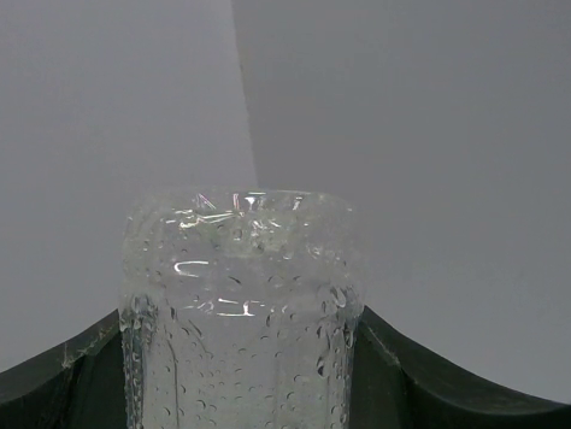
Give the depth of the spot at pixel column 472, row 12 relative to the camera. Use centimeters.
It's roughly 40 centimeters from the lens.
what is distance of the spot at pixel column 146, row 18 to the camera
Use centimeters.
It's about 49 centimeters away.
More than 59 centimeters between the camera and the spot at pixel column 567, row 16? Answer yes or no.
no
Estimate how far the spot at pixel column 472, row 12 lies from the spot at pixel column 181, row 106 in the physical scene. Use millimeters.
Just about 298 millimeters.
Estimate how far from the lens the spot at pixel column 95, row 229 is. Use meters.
Looks like 0.48 meters.
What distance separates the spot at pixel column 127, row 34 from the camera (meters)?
0.48 meters from the camera.
